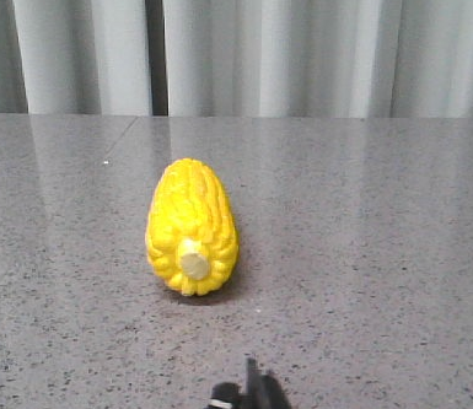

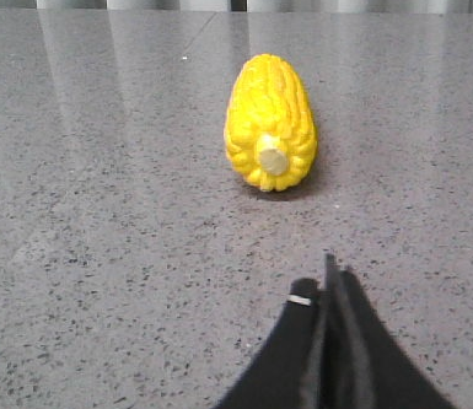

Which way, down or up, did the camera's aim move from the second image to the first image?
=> up
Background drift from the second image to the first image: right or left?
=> left
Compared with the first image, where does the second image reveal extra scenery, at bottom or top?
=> bottom
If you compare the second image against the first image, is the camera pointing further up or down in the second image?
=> down
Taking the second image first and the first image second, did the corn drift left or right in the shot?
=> left
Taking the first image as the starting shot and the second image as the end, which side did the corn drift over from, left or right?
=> left
